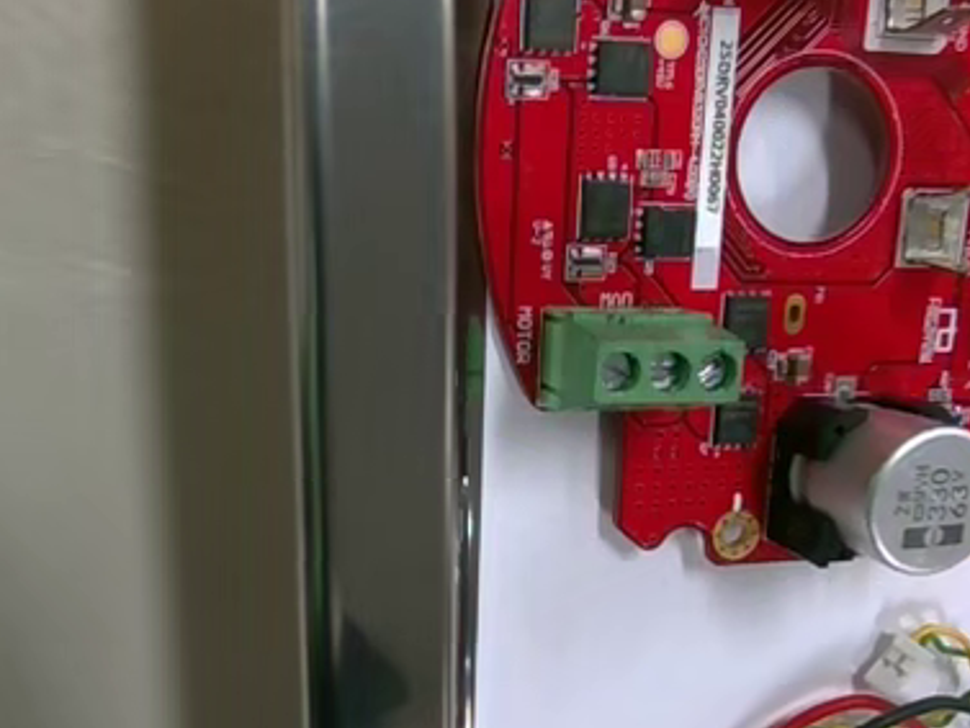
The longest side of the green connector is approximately 2.2 centimetres.
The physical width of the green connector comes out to 1.1 centimetres.
